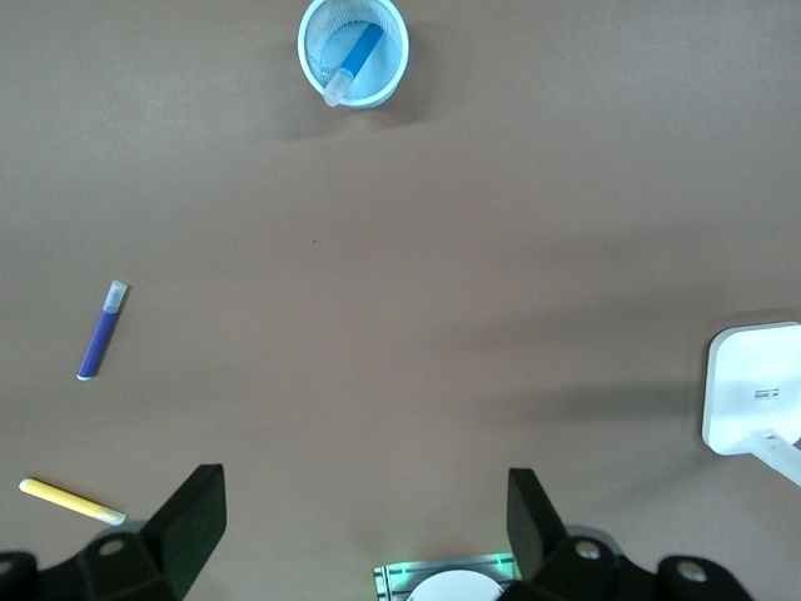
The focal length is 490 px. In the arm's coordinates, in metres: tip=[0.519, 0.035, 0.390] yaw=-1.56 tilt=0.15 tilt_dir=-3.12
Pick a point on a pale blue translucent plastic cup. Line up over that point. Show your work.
Pale blue translucent plastic cup: pixel (328, 45)
Going straight down, the gripper lands at: (389, 262)
Offset right in the picture ≈ -0.057 m
Offset up in the picture ≈ 0.219 m
Picture right, in the arm's axes = (cos(yaw), sin(yaw)) = (cos(-1.56), sin(-1.56)) = (0.011, -1.000)
Picture up, in the arm's axes = (-sin(yaw), cos(yaw)) = (1.000, 0.011)
Move = offset right × picture right + offset up × picture up = -0.057 × (0.011, -1.000) + 0.219 × (1.000, 0.011) = (0.218, 0.059) m
Target = tip + move = (0.519, 0.035) + (0.218, 0.059) = (0.737, 0.094) m
Length of the move = √(0.218² + 0.059²) = 0.226 m
Lined up before moving (within 0.02 m)? 0.226 ≥ 0.02, so no
